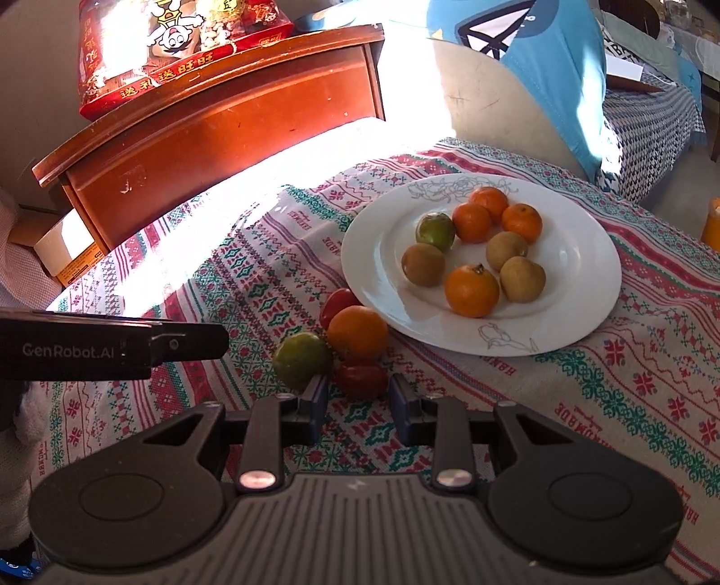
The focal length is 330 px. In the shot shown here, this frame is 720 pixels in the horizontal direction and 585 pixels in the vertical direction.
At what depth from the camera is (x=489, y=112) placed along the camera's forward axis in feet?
1.037

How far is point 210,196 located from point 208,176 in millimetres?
34

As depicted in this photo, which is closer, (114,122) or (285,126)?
(114,122)

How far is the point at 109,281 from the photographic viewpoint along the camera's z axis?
0.304 meters

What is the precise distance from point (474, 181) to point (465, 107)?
0.467ft

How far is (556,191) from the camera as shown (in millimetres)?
262

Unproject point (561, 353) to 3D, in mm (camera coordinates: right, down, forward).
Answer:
(110, 27, 153)

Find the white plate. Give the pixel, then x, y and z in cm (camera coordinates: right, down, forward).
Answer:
[579,266], at (15.4, -2.5, 19.1)

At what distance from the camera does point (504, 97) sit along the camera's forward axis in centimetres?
28.7

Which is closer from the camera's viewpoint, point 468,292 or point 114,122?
point 468,292

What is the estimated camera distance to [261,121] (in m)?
0.372

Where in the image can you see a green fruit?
[301,359]

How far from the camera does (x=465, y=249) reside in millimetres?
227

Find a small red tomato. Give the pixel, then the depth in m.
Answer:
(362, 379), 0.162 m

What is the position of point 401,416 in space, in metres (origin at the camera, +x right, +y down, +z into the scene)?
(0.014, 0.036, 0.100)

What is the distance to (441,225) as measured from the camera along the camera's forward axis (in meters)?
0.217

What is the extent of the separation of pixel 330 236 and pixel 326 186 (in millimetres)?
100

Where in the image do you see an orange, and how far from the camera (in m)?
(357, 333), 0.168 m

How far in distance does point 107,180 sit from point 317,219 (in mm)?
268

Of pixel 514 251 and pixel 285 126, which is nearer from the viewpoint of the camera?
pixel 514 251

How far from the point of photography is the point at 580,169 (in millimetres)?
272
